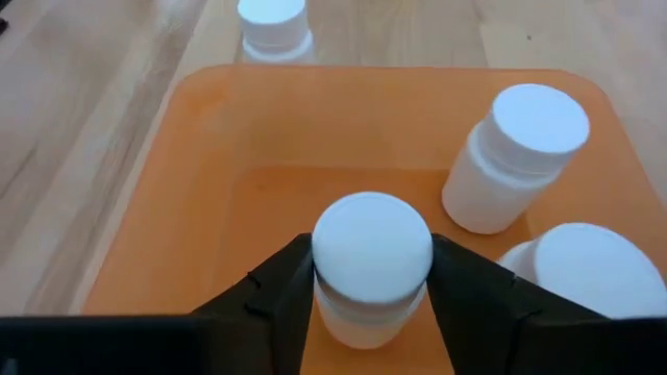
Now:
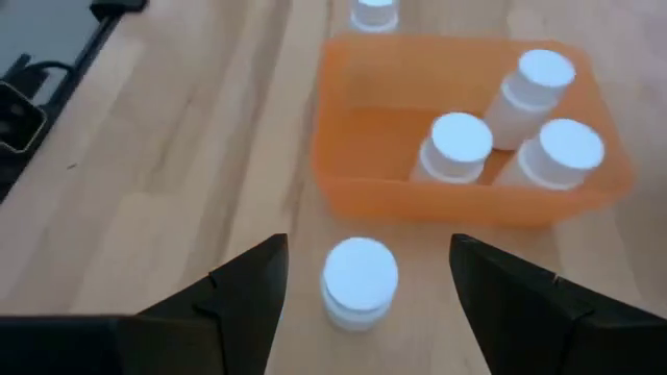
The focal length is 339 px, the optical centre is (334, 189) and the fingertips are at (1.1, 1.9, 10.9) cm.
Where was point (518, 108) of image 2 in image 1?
[494, 180]
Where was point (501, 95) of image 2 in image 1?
[468, 155]
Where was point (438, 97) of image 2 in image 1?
[382, 154]
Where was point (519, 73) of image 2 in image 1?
[495, 125]
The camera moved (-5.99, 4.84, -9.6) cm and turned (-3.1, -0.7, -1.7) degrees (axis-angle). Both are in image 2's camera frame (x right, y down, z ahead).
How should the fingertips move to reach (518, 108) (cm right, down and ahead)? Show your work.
Same point in image 1: (494, 180)
Lens distortion: small
Corrected for the turn = (494, 180) rotated by (3.1, 0.7, 1.7) degrees = (500, 166)
Shift in y = 166 - 108 = 58 px
Pixels from centre = 166 - 189 = -23 px
Depth = (focal length * move down - pixels from centre * move ahead) / shift = (339 * 4.84 - (-23) * (-9.6)) / 58 = (1640.76 - 220.8) / 58 = 1419.96 / 58 = 24.5 cm
Right of the camera = (x - centre x) * depth / focal length = (518 - 334) * 24.5 / 339 = 13.3 cm
Down from the camera = (y - centre y) * depth / focal length = (108 - 189) * 24.5 / 339 = -5.9 cm
From the fingertips = (right, down, depth) - fingertips = (13.3, -5.9, 24.5) - (1.1, 1.9, 10.9) = (12.2, -7.8, 13.6) cm
Is that point where the fingertips would close? no
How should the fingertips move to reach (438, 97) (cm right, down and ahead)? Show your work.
Same point in image 1: (382, 154)
Lens distortion: small
Corrected for the turn = (382, 154) rotated by (3.1, 0.7, 1.7) degrees = (388, 137)
Shift in x = 388 - 438 = -50 px
Pixels from centre = 388 - 334 = 54 px
Depth = (focal length * move right - pixels from centre * move ahead) / shift = (339 * (-5.99) - 54 * (-9.6)) / (-50) = (-2030.61 - (-518.4)) / (-50) = -1512.21 / (-50) = 30.2 cm
Right of the camera = (x - centre x) * depth / focal length = (438 - 334) * 30.2 / 339 = 9.3 cm
Down from the camera = (y - centre y) * depth / focal length = (97 - 189) * 30.2 / 339 = -8.2 cm
From the fingertips = (right, down, depth) - fingertips = (9.3, -8.2, 30.2) - (1.1, 1.9, 10.9) = (8.2, -10.1, 19.3) cm
Is that point where the fingertips would close? no
